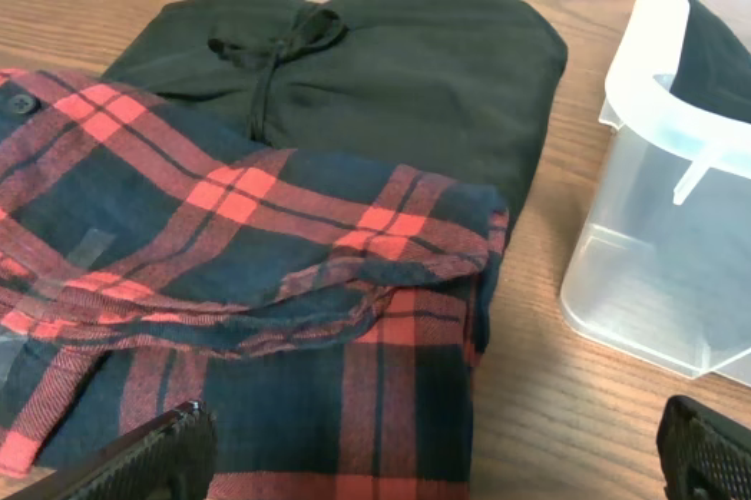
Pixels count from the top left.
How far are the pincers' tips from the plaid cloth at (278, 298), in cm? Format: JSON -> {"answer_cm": 11.3}
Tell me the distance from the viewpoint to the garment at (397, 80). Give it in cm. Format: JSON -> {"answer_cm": 27.0}
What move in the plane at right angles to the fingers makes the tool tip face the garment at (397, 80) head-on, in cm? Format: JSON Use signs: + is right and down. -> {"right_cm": -1.7, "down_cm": -4.6}
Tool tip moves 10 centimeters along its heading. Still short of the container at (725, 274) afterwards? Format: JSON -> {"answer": false}
